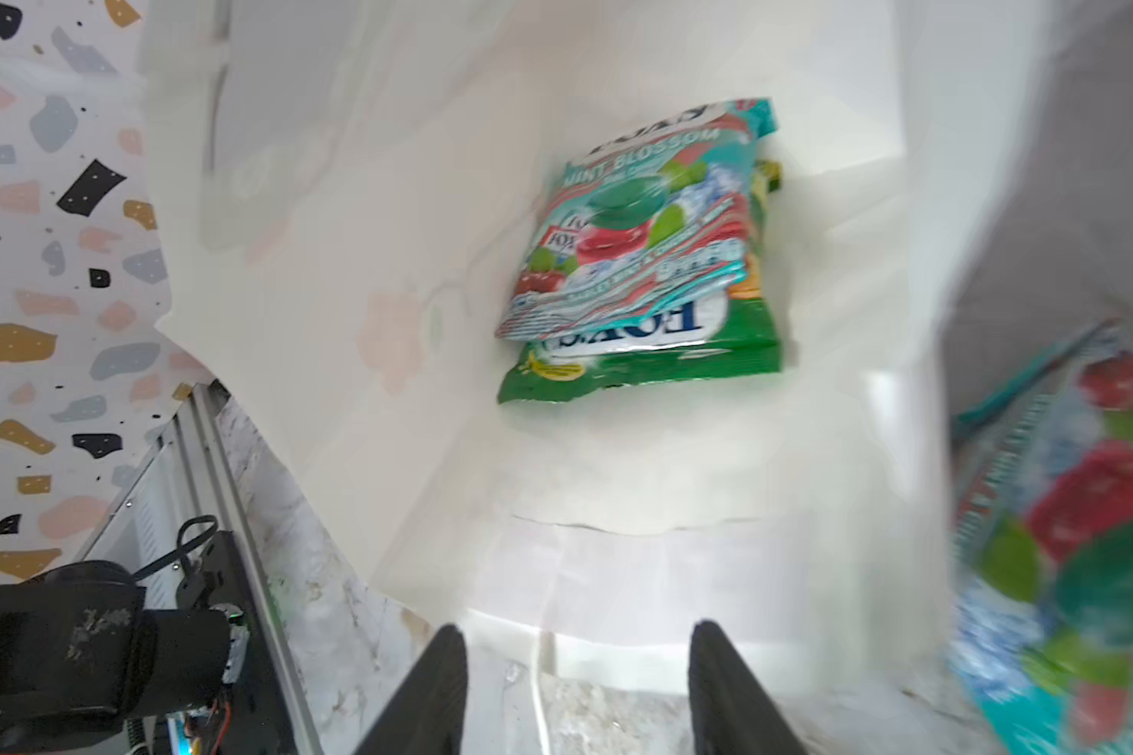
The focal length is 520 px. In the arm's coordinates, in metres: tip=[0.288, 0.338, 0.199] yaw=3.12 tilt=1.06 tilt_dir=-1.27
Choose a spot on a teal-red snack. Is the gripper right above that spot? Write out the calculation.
Teal-red snack: at (641, 219)
Where the gripper would land: (766, 654)
Offset right in the picture ≈ -0.017 m
Offset up in the picture ≈ 0.192 m
Picture right, in the arm's axes = (cos(yaw), sin(yaw)) = (cos(3.12), sin(3.12)) = (-1.000, 0.022)
Picture up, in the arm's axes = (-sin(yaw), cos(yaw)) = (-0.022, -1.000)
Move = offset right × picture right + offset up × picture up = -0.017 × (-1.000, 0.022) + 0.192 × (-0.022, -1.000) = (0.013, -0.192) m
New position = tip + move = (0.288, 0.338) + (0.013, -0.192) = (0.301, 0.146) m
Length of the move = √(0.013² + (-0.192)²) = 0.192 m
Lined up (within 0.02 m)? 0.192 ≥ 0.02, so no
